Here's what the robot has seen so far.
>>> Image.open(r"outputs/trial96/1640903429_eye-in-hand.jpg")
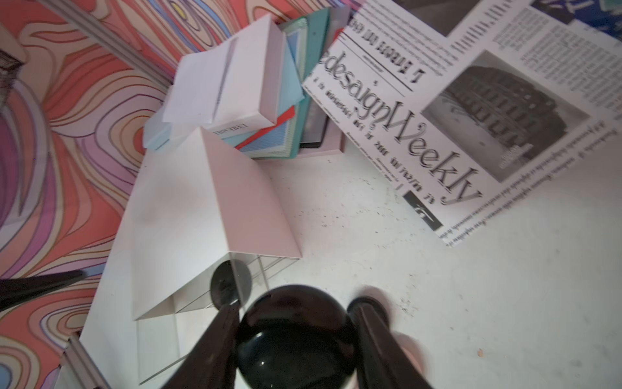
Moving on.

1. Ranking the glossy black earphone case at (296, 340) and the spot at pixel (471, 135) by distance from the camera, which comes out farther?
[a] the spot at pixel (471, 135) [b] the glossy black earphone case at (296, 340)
[a] the spot at pixel (471, 135)
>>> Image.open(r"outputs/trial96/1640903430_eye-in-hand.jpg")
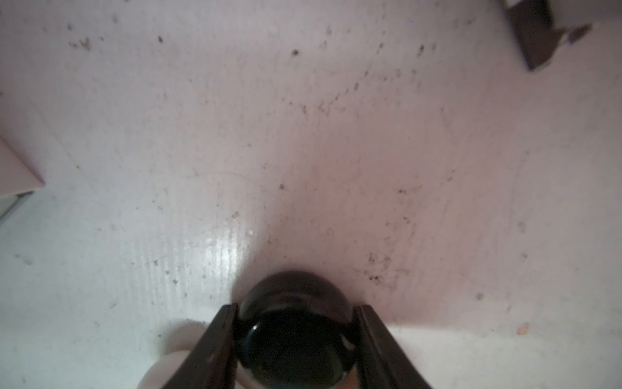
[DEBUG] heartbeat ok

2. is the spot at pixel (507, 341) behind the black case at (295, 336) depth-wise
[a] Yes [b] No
[a] Yes
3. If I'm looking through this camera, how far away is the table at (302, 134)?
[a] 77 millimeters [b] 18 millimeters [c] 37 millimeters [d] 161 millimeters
[a] 77 millimeters
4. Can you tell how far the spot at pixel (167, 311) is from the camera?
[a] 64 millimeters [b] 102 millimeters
[b] 102 millimeters
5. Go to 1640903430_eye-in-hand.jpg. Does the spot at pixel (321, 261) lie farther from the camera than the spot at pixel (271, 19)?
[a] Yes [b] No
[a] Yes
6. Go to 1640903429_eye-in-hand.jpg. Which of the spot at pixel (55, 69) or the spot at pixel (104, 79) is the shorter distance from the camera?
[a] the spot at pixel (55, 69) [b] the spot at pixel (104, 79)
[a] the spot at pixel (55, 69)
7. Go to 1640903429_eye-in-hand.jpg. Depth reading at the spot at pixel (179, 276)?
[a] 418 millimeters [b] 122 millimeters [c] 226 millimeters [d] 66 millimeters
[c] 226 millimeters
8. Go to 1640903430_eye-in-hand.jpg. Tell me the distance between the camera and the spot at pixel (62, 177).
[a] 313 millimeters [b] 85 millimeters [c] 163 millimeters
[b] 85 millimeters
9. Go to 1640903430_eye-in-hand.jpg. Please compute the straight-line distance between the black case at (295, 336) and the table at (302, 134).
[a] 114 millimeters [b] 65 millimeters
[b] 65 millimeters
